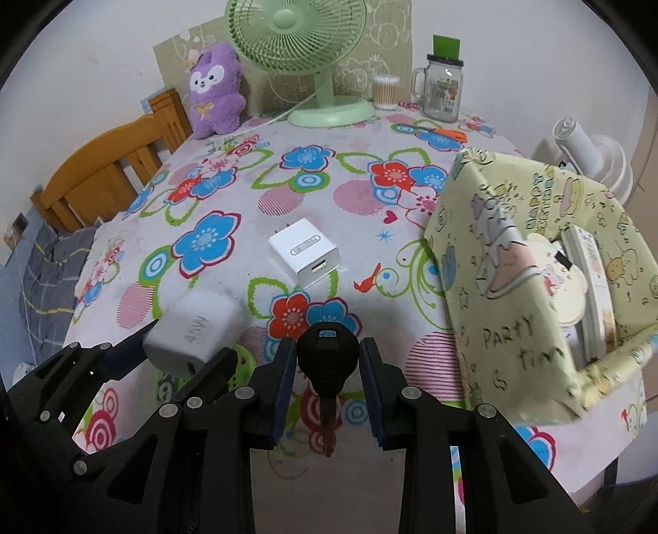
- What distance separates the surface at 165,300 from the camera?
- 21 cm.
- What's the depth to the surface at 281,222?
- 25 cm.
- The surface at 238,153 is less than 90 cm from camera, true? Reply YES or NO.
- YES.
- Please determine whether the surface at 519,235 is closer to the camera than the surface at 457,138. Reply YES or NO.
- YES.
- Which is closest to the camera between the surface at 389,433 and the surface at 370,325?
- The surface at 389,433.
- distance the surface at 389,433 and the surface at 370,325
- 11 cm.
